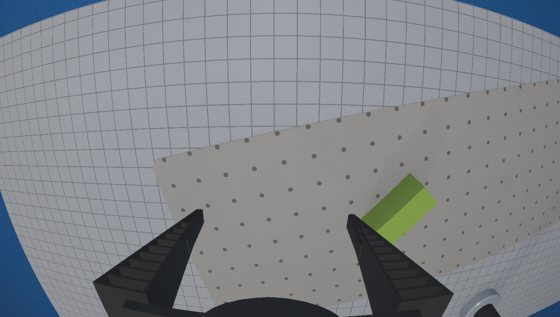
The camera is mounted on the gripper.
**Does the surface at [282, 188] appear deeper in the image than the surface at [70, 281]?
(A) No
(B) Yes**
A

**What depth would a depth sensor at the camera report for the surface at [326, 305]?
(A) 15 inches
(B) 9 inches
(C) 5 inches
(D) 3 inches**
A

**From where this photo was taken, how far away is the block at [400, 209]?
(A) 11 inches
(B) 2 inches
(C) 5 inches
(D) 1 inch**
A

